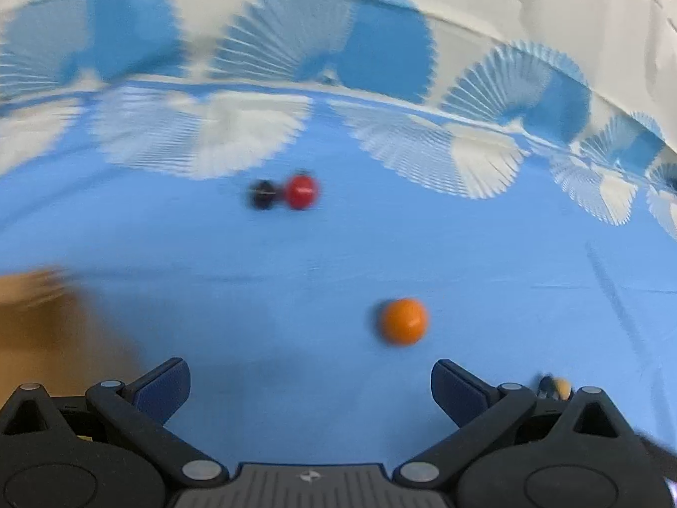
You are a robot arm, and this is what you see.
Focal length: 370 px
> How far away does the cardboard box sit from the point where this was shot?
a: 197.1cm b: 46.0cm c: 95.2cm d: 22.2cm
d
> Estimate the distance that separates the orange at (404, 318) and the cardboard box at (69, 352).
a: 12.0cm b: 25.9cm
b
> Teleop here, how wide is the orange at (404, 318) so I can set the jaws?
a: 14.0cm b: 5.9cm c: 9.1cm d: 3.9cm
d
